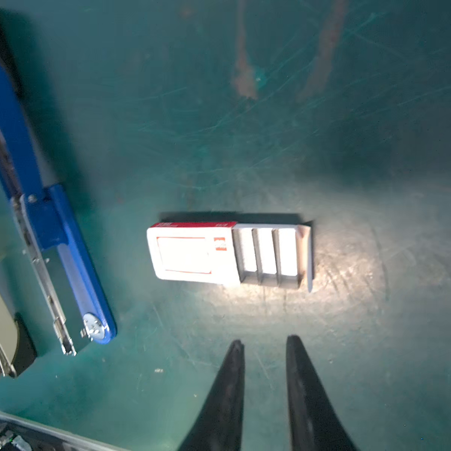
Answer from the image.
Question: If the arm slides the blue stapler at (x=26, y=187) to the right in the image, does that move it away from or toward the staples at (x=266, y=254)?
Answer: toward

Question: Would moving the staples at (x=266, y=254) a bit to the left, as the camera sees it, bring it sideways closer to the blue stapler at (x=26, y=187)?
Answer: yes

